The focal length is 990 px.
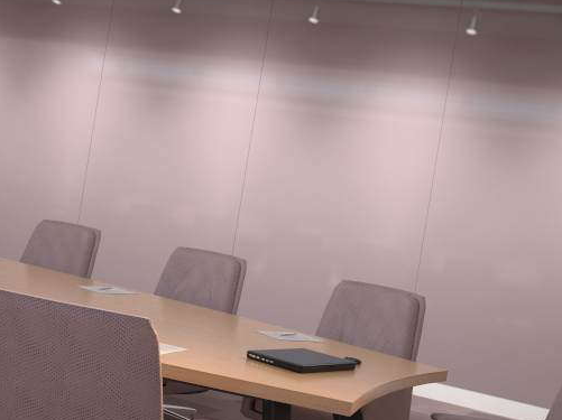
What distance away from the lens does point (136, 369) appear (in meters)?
2.44

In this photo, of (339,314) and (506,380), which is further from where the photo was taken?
(506,380)

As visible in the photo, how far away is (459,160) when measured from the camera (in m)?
7.31

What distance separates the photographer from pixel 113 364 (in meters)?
2.43

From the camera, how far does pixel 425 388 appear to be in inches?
289

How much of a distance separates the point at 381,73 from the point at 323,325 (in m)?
3.40

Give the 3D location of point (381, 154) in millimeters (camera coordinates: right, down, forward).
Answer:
(766, -426, 7562)

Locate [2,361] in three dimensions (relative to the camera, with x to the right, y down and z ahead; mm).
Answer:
(-704, 383, 2510)

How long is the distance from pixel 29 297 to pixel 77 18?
6785 millimetres

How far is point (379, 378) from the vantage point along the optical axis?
3.30m

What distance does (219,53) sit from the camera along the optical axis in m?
8.21

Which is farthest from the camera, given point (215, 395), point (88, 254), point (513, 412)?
point (513, 412)

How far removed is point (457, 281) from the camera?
23.8 feet

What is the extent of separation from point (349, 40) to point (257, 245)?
177 centimetres

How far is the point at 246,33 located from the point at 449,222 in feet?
7.57

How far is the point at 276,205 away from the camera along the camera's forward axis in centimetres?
791

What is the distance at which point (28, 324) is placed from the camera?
2.46m

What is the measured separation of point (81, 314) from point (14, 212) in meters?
6.89

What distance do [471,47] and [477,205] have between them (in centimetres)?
116

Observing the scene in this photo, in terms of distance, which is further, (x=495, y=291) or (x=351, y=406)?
(x=495, y=291)

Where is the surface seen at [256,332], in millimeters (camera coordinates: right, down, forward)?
(-97, 480, 3907)

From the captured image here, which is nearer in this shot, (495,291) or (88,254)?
(88,254)

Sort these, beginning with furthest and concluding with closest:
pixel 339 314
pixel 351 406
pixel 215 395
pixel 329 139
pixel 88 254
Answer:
1. pixel 329 139
2. pixel 215 395
3. pixel 88 254
4. pixel 339 314
5. pixel 351 406
